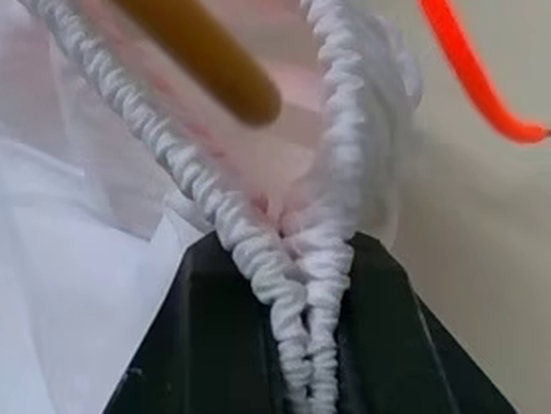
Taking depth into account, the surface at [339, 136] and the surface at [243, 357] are 26 mm apart.
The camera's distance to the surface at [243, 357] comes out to 64 mm.
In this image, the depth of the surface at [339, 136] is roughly 79 mm.
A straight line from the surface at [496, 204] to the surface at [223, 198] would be 137 mm long.
